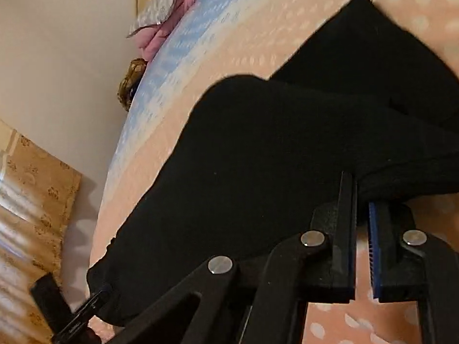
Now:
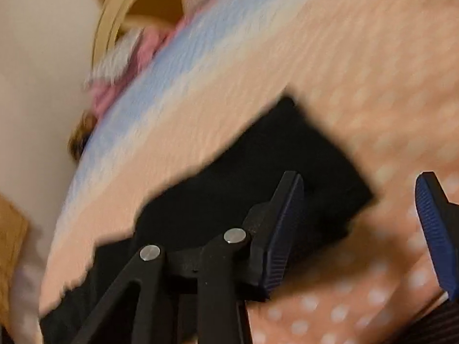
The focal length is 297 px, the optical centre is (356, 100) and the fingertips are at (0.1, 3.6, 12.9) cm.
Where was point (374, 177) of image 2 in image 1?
out of view
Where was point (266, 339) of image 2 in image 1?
[332, 308]
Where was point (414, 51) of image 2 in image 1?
out of view
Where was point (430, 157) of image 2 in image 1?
out of view
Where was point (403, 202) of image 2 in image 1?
out of view
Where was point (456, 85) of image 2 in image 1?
out of view
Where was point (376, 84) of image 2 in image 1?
out of view
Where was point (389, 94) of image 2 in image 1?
out of view
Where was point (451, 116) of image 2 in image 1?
out of view
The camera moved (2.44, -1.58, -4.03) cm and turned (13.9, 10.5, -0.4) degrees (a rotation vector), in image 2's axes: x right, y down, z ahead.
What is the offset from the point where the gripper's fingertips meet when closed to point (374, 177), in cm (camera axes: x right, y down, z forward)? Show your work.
In image 1: out of view, so can't triangulate
Depth by eye ≈ 18.0 cm
Right of the camera = (x − centre x) × depth / focal length = (374 − 356) × 18.0 / 297 = 1.1 cm
Down from the camera = (y − centre y) × depth / focal length = (177 − 100) × 18.0 / 297 = 4.7 cm
From the fingertips = (right, down, depth) − fingertips = (1.1, 4.7, 18.0) − (0.1, 3.6, 12.9) = (1.0, 1.1, 5.1) cm
Between the fingers? no
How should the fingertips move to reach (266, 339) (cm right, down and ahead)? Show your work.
In image 1: (332, 308)
Lens distortion: too large to triangulate
Depth by eye ≈ 13.6 cm
Right of the camera ≈ -5.7 cm
Down from the camera ≈ 15.1 cm
From the fingertips = (right, down, depth) − fingertips = (-5.7, 15.1, 13.6) − (0.1, 3.6, 12.9) = (-5.8, 11.5, 0.7) cm
Between the fingers? no
